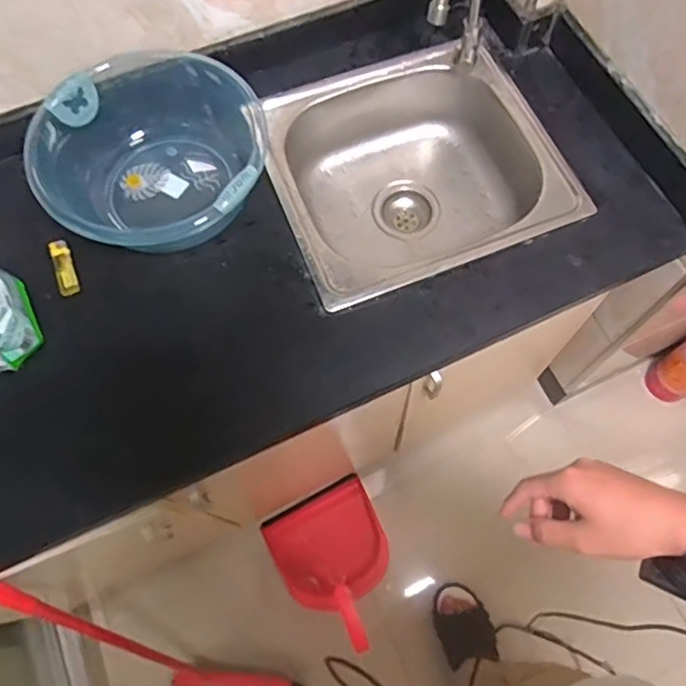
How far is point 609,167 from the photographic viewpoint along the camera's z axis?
2.862 feet

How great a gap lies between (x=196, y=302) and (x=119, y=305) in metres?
0.099

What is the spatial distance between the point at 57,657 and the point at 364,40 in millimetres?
1309

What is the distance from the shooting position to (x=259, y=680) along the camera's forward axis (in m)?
1.352

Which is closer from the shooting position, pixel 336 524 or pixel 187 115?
pixel 187 115

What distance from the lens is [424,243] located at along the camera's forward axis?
0.994 meters

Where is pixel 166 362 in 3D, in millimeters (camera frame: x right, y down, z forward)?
(-226, 24, 800)

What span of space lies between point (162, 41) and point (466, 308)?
551 millimetres

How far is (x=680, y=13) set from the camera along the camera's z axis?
0.704 m

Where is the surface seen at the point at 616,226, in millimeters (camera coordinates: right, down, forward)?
(385, -164, 832)

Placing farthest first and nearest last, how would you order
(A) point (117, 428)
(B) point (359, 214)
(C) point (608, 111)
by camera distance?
(B) point (359, 214) → (C) point (608, 111) → (A) point (117, 428)

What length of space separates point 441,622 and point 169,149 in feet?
3.617

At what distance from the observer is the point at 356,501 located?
146.9 centimetres

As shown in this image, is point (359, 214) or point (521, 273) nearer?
point (521, 273)

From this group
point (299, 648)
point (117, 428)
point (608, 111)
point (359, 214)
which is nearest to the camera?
point (117, 428)

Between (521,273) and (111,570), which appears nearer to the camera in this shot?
(521,273)

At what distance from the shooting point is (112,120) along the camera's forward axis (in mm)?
828

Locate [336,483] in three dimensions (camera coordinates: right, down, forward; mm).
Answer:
(-14, 333, 1483)

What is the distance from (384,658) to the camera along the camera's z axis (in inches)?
53.22

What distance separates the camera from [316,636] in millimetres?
1379

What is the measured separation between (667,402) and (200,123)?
1.365 metres

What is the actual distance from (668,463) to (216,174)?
135.5cm

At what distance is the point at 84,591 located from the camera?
1378mm
